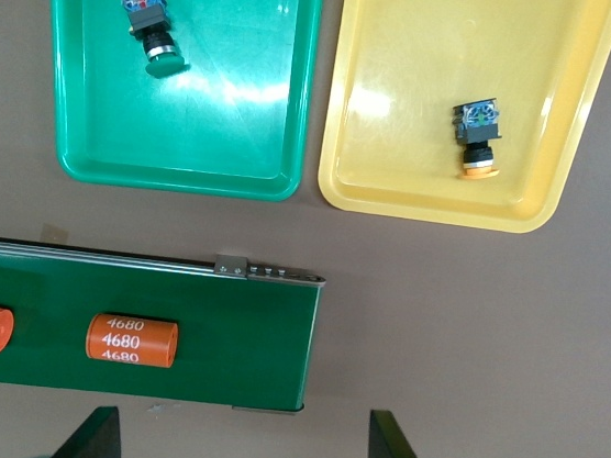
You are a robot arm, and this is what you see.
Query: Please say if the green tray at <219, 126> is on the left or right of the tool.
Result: My answer: left.
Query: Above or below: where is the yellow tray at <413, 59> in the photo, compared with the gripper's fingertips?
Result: In the photo, the yellow tray at <413, 59> is above the gripper's fingertips.
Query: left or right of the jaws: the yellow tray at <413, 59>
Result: Right, that's it.
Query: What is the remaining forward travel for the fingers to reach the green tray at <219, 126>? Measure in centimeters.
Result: About 31.1 cm.
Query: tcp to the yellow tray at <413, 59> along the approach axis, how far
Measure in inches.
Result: 11.8 in more.
